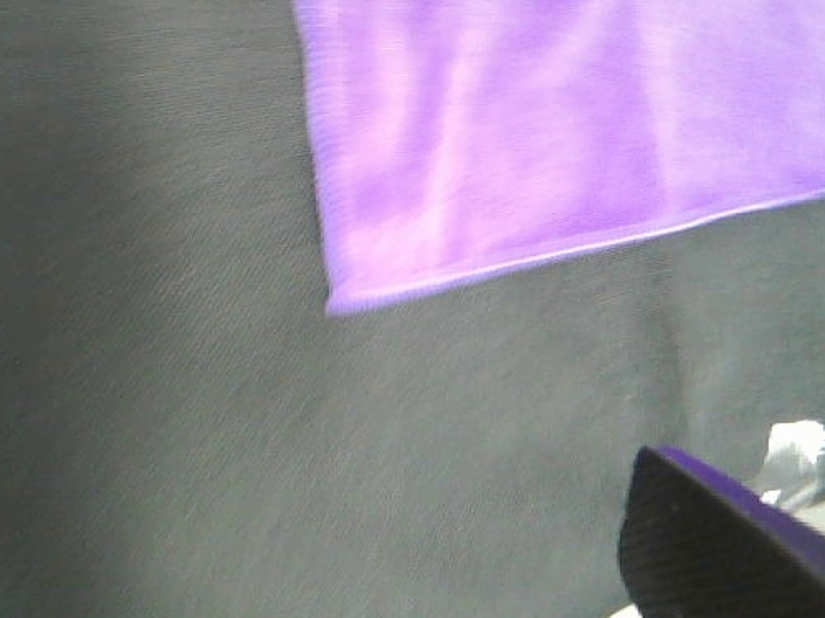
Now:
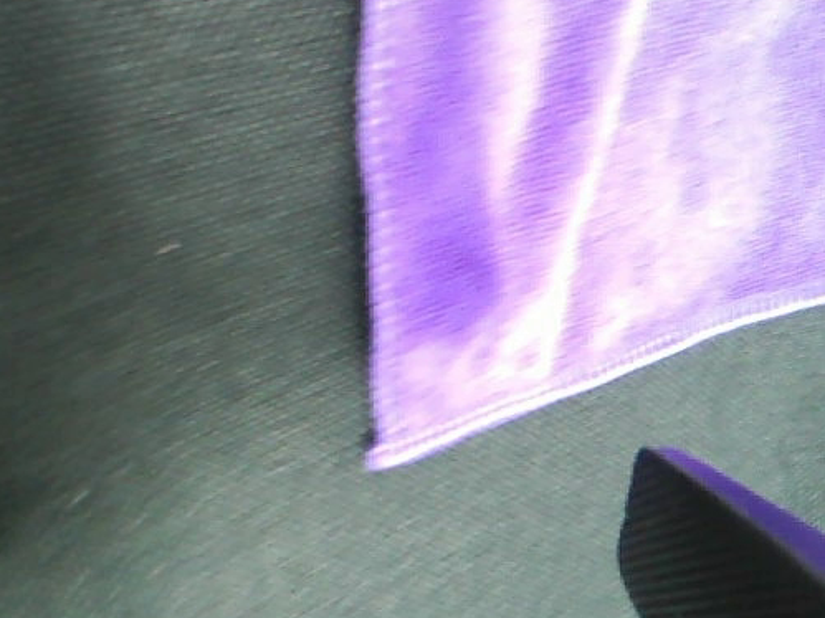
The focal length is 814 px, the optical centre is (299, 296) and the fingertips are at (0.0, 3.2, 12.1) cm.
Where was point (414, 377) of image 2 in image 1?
[351, 252]
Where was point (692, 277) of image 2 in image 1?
[531, 218]
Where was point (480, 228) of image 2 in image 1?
[383, 173]
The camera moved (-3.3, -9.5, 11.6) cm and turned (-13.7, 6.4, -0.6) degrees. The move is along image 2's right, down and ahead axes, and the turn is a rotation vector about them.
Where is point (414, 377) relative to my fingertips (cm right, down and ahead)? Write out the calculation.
In image 1: (351, 252)
Lens distortion: small
Without the rotation = (351, 252) rotated by (13.7, -6.4, 0.6) degrees = (261, 50)
Shift in y = 50 − 377 = -327 px
Pixels from centre = 50 − 296 = -246 px
Depth = (focal length × move down − pixels from centre × move ahead) / shift = (814 × (-9.5) − (-246) × 11.6) / (-327) = (-7733 − (-2853.6)) / (-327) = -4879.4 / (-327) = 14.9 cm
Right of the camera = (x − centre x) × depth / focal length = (414 − 299) × 14.9 / 814 = 2.1 cm
Down from the camera = (y − centre y) × depth / focal length = (377 − 296) × 14.9 / 814 = 1.5 cm
From the fingertips = (right, down, depth) − fingertips = (2.1, 1.5, 14.9) − (0.0, 3.2, 12.1) = (2.1, -1.7, 2.8) cm
Between the fingers? no
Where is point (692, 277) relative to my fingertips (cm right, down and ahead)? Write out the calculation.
In image 1: (531, 218)
Lens distortion: small
Without the rotation = (531, 218) rotated by (13.7, -6.4, 0.6) degrees = (446, 20)
Shift in y = 20 − 277 = -257 px
Pixels from centre = 20 − 296 = -276 px
Depth = (focal length × move down − pixels from centre × move ahead) / shift = (814 × (-9.5) − (-276) × 11.6) / (-257) = (-7733 − (-3201.6)) / (-257) = -4531.4 / (-257) = 17.6 cm
Right of the camera = (x − centre x) × depth / focal length = (692 − 299) × 17.6 / 814 = 8.5 cm
Down from the camera = (y − centre y) × depth / focal length = (277 − 296) × 17.6 / 814 = -0.4 cm
From the fingertips = (right, down, depth) − fingertips = (8.5, -0.4, 17.6) − (0.0, 3.2, 12.1) = (8.5, -3.6, 5.5) cm
Between the fingers? no
